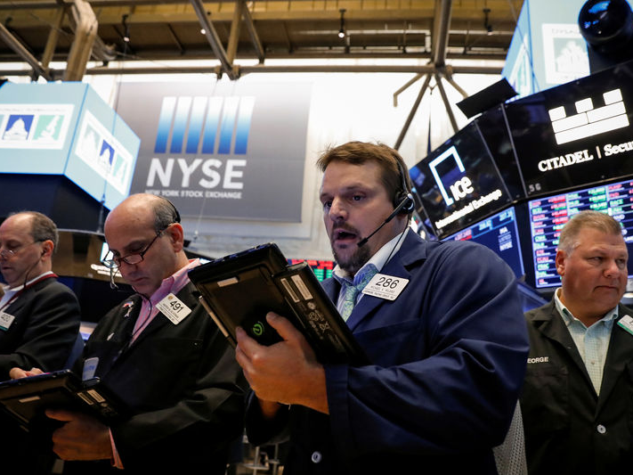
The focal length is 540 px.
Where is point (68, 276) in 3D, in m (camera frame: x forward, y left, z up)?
(5.80, 2.65, -0.42)

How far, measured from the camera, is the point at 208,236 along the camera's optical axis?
30.9 feet

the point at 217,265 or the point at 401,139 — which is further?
the point at 401,139

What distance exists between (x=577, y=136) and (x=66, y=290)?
3.65 m

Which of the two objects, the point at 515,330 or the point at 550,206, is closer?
the point at 515,330

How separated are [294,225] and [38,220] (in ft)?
20.6

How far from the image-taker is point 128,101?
1021cm

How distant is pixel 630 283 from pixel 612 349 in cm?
185

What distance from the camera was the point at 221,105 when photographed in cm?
989

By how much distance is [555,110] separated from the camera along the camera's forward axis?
164 inches

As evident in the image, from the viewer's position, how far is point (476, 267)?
1.39m

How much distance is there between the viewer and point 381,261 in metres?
1.65

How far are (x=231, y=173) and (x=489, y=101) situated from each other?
5.59m

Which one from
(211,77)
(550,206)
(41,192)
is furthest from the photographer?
(211,77)

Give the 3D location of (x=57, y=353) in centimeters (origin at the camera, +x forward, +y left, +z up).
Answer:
(250, 119, -53)

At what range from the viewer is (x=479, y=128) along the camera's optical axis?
464 cm

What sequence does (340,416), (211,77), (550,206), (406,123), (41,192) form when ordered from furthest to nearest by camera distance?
(211,77), (406,123), (41,192), (550,206), (340,416)

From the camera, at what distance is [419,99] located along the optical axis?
27.2 feet

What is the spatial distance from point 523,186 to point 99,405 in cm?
369

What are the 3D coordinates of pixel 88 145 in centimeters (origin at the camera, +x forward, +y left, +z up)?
(653, 275, 110)

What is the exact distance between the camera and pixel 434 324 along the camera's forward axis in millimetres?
1353

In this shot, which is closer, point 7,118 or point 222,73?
point 7,118

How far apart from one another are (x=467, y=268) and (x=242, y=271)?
23.3 inches
